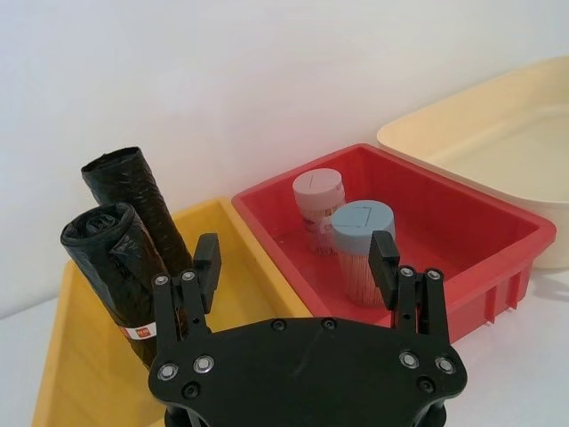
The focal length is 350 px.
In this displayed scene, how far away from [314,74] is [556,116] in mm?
389

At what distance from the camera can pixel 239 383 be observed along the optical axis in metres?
0.099

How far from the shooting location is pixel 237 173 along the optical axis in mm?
438

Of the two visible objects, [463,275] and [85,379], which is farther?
[85,379]

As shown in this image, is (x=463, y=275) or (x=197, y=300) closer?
(x=197, y=300)

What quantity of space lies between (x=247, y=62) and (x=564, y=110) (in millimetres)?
482

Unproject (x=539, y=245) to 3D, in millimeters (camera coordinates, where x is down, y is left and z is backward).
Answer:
(21, -181, -245)

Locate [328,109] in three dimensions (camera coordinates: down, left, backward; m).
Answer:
(-0.138, -0.059, -0.460)

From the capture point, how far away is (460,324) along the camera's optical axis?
0.261 m

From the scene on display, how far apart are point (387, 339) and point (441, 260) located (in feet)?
0.863

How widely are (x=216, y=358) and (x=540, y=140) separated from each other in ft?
1.872

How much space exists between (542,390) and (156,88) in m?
0.418

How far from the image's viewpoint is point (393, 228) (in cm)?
28.8

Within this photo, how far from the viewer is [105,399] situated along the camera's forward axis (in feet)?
0.935

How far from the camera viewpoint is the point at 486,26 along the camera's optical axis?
0.500 metres

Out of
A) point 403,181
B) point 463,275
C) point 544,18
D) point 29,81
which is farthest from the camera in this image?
point 544,18

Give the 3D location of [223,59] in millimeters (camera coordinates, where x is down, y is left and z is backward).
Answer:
(-171, 66, -382)

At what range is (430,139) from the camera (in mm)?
490

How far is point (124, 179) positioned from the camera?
0.874ft

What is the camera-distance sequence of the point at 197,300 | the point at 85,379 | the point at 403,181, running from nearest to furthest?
1. the point at 197,300
2. the point at 85,379
3. the point at 403,181

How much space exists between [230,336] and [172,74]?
0.329m

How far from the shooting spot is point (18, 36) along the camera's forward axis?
0.304 metres

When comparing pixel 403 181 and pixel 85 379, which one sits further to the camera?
pixel 403 181
